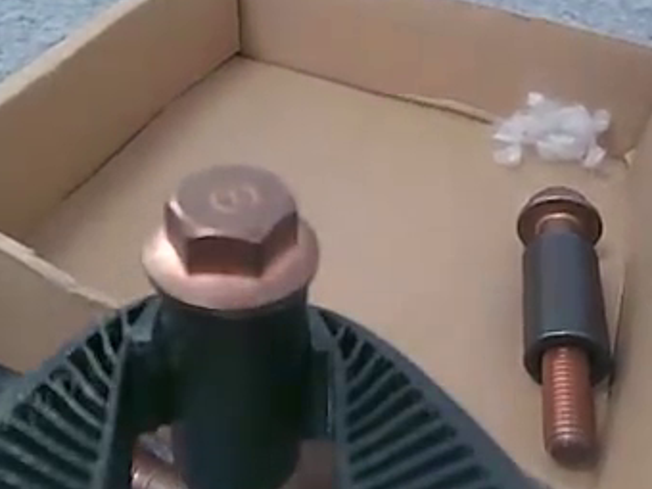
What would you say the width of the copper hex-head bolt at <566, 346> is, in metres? 0.017m
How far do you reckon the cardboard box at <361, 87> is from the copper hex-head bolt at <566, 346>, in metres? 0.128m
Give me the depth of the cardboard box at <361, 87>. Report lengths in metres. 0.292m
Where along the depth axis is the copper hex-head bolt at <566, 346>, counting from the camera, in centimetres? 18.5cm
